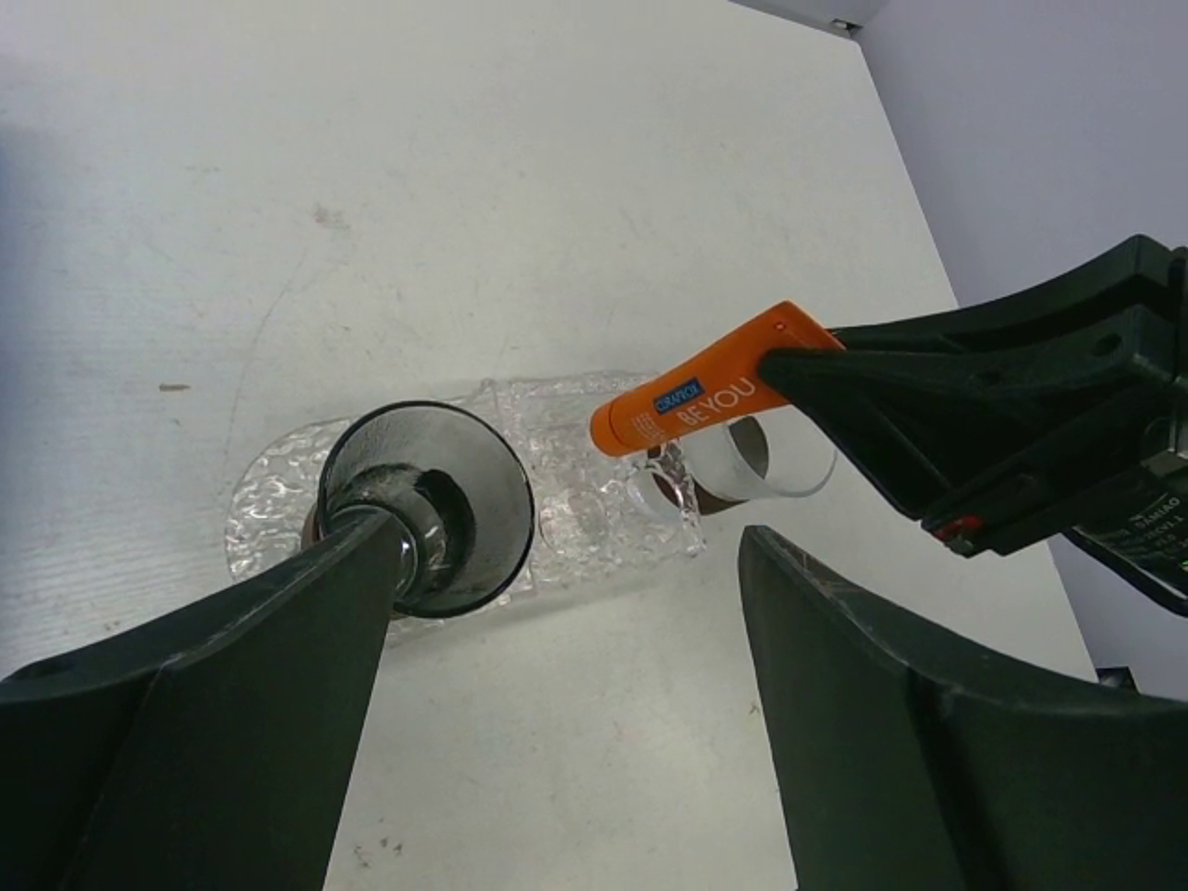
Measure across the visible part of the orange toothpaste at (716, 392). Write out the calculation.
Physical size: about 3.0 cm
Endpoints: (696, 357), (732, 418)
Size in the image = sqrt((732 - 696)^2 + (418 - 357)^2) = 71 px
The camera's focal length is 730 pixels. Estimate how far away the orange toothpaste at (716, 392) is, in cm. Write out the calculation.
Distance from the camera = focal length * physical size / size in the image = 730 * 3.0 / 71 = 30.8 cm
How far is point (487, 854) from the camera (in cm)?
35.1
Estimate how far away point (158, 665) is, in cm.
7.5
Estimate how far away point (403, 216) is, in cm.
43.0
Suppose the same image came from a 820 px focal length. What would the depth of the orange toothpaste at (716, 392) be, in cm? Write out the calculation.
Distance from the camera = focal length * physical size / size in the image = 820 * 3.0 / 71 = 34.6 cm
